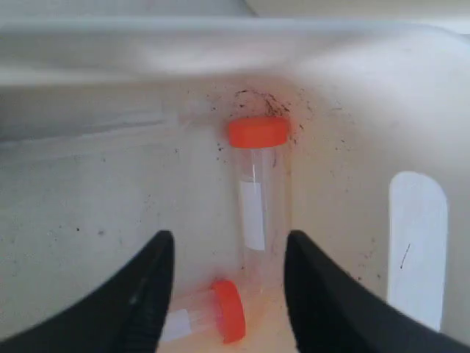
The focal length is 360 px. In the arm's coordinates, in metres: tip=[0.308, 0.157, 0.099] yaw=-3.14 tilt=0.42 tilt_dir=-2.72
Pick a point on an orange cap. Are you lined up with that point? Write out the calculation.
Orange cap: at (258, 132)
Spot straight below the gripper: (164, 183)
Gap right in the image ≈ 0.048 m
Gap up in the image ≈ 0.033 m
Image right, in the arm's axes = (cos(yaw), sin(yaw)) = (cos(-3.14), sin(-3.14)) = (-1.000, -0.002)
Image up, in the arm's axes = (-sin(yaw), cos(yaw)) = (0.002, -1.000)
Move = gap right · image right + gap up · image up = 0.048 · (-1.000, -0.002) + 0.033 · (0.002, -1.000) = (-0.048, -0.033) m
New position = tip + move = (0.308, 0.157) + (-0.048, -0.033) = (0.260, 0.124) m
Distance to move = √((-0.048)² + (-0.033)²) = 0.058 m
Lined up (within 0.02 m)? 0.058 ≥ 0.02, so no
